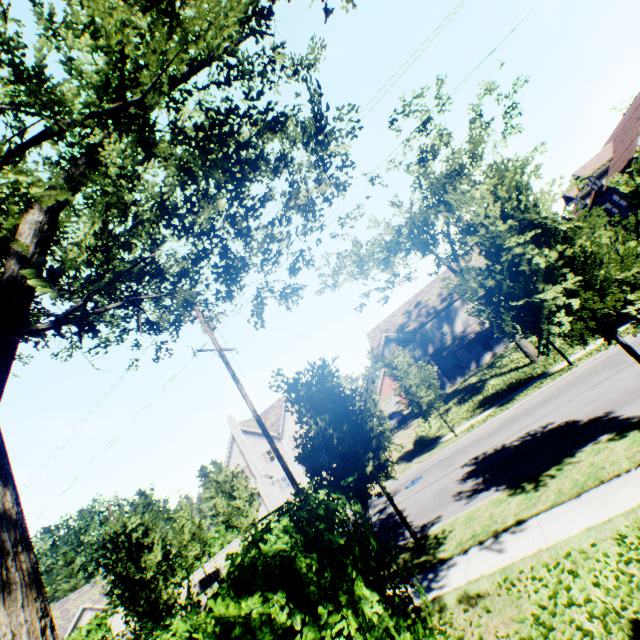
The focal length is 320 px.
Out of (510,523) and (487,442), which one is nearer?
(510,523)

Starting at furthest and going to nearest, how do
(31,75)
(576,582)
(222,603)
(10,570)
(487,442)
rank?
(487,442) → (576,582) → (222,603) → (10,570) → (31,75)

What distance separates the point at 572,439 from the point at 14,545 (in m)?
12.1

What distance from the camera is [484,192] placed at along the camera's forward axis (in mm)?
7398

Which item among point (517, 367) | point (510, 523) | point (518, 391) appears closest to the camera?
point (510, 523)

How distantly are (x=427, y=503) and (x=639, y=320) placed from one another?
9.21m

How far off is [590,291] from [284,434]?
37509 mm

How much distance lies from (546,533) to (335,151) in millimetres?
11418

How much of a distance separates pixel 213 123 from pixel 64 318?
3.89 meters

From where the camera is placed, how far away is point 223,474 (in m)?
25.1

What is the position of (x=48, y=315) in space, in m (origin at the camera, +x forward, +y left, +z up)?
(6.82, 5.79, 0.10)

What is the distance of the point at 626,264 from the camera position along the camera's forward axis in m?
6.89

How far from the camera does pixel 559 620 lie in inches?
179

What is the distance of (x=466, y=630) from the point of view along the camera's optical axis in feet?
18.1

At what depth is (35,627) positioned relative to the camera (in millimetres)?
2186

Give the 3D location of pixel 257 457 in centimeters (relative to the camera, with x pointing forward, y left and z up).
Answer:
(4028, 787, -1731)

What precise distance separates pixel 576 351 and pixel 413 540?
52.0 feet

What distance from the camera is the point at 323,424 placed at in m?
9.23

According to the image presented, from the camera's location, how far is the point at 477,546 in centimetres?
738

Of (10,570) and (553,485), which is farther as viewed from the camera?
(553,485)

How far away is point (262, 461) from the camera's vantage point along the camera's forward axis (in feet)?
131

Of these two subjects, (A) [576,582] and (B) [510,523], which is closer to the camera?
(A) [576,582]

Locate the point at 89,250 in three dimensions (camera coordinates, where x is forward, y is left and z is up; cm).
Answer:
(292, 211, 64)
